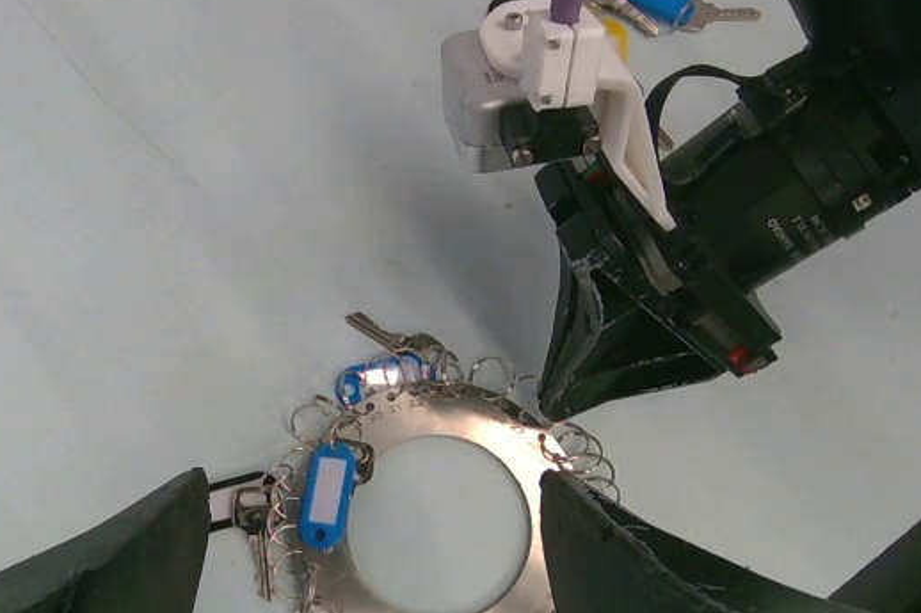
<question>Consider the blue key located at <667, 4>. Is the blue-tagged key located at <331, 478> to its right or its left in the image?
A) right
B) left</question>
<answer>B</answer>
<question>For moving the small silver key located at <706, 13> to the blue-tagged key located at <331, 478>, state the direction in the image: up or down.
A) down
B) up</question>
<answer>A</answer>
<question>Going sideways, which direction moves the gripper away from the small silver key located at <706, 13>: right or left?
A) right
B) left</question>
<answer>B</answer>
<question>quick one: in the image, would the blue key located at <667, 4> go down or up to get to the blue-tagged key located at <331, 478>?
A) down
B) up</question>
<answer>A</answer>
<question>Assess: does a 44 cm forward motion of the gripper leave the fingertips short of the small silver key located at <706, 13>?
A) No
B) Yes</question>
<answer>A</answer>
